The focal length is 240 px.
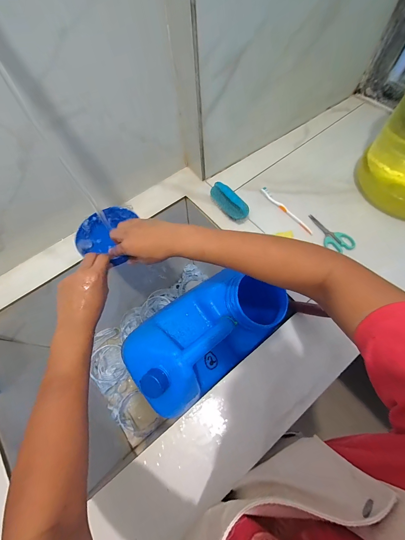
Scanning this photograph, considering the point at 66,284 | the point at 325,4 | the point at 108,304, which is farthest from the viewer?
the point at 108,304

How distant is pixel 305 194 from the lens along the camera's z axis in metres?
0.636

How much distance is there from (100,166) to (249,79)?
0.375 metres

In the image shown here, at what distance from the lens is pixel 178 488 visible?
38.5 centimetres

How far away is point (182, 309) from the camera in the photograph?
0.476 metres

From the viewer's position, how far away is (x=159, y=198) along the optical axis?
0.652 meters

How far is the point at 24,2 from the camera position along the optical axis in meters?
0.318

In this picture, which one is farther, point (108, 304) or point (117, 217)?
point (108, 304)

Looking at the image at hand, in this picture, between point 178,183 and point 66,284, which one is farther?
point 178,183

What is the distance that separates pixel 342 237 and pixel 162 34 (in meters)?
0.539

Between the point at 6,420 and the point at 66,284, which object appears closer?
the point at 66,284

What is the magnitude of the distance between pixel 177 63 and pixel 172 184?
0.838ft

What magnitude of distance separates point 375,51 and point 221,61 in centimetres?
52.9

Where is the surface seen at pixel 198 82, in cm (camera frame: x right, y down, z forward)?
(-0.7, -34.9, 44.9)

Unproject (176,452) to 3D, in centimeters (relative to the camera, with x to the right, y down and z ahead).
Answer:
(-4.4, 30.7, 40.7)

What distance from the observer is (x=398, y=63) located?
2.154 ft

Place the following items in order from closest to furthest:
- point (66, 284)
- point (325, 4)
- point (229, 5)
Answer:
point (66, 284), point (229, 5), point (325, 4)

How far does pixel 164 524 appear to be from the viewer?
368 millimetres

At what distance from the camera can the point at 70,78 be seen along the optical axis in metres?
0.401

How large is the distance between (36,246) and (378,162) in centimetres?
85.0

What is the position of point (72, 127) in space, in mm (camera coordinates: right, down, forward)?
(-240, -264, 447)

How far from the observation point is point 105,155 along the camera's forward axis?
0.525 metres

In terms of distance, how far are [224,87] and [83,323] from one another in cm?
53.3
